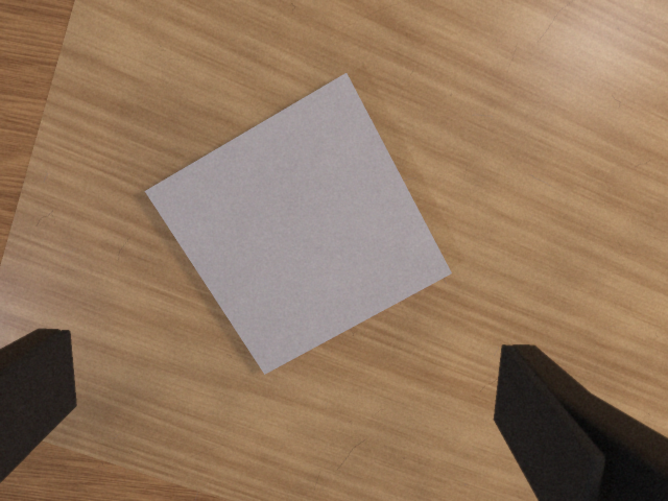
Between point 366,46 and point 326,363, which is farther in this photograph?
point 326,363

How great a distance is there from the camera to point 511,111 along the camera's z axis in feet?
0.765

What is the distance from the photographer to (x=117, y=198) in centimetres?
23.6

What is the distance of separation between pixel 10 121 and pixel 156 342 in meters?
0.123

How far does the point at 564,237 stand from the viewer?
0.248 m

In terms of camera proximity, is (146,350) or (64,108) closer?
(64,108)

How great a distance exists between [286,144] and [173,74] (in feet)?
0.197

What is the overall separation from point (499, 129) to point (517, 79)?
24 mm

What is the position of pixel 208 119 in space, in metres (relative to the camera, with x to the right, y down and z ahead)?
(-0.058, -0.061, 0.229)

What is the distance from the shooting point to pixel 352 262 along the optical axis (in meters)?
0.238

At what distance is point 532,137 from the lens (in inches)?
9.30

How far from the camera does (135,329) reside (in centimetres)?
25.1

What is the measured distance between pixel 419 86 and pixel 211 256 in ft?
0.411

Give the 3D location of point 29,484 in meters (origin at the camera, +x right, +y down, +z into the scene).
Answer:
(-0.166, 0.128, 0.270)

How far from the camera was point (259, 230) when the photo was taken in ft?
0.763

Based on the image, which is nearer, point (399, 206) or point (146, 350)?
point (399, 206)

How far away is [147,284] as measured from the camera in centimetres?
24.6
